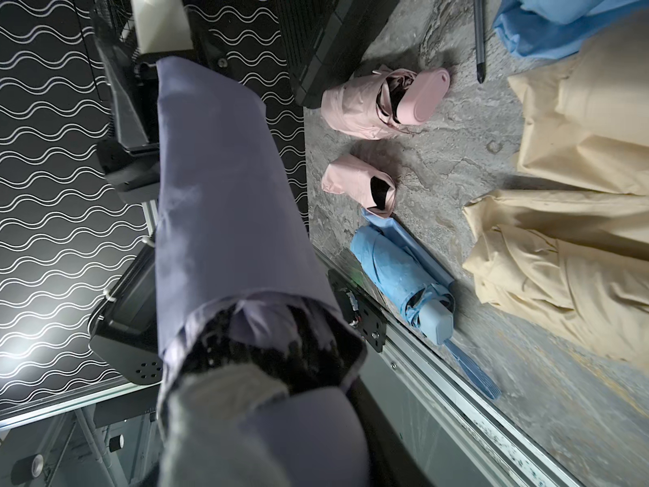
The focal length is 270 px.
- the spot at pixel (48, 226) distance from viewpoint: 52.3cm
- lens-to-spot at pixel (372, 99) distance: 31.7cm
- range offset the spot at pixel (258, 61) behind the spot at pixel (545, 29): 42.8cm
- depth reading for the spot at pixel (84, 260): 57.4cm
